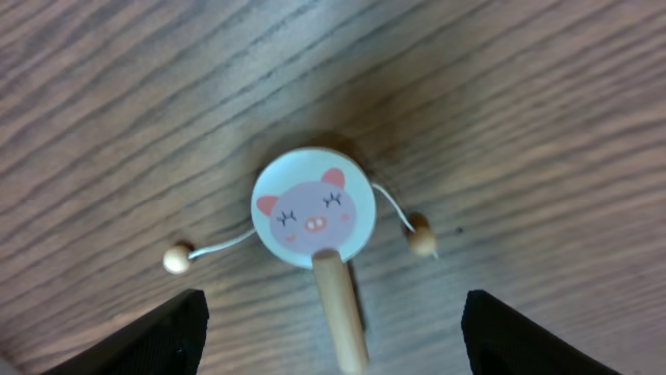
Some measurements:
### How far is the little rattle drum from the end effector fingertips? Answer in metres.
0.047 m

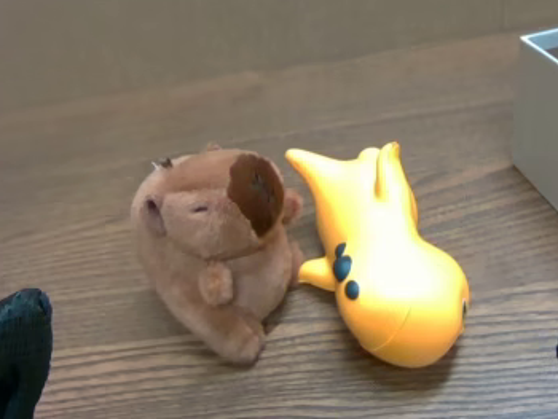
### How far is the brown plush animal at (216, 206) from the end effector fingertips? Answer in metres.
0.157 m

